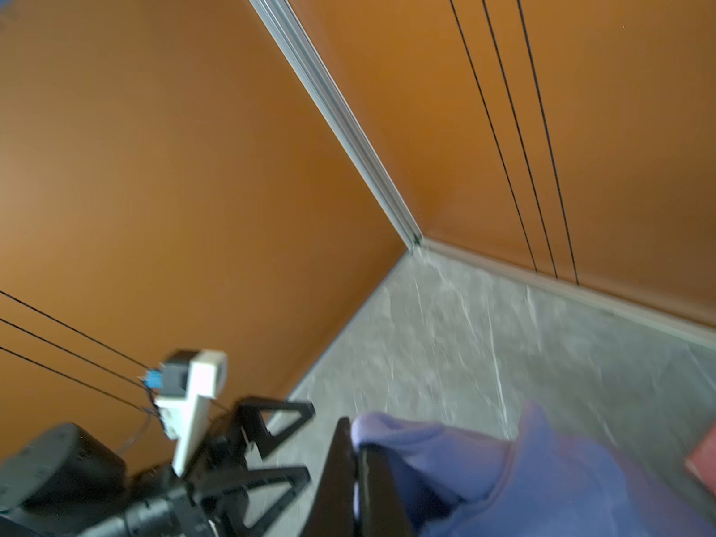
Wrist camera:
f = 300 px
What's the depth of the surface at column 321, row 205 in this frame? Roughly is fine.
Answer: 70 cm
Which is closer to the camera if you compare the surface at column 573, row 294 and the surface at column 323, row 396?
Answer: the surface at column 573, row 294
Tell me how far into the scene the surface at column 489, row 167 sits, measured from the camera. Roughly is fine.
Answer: 48 cm
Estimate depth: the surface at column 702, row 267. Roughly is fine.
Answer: 35 cm
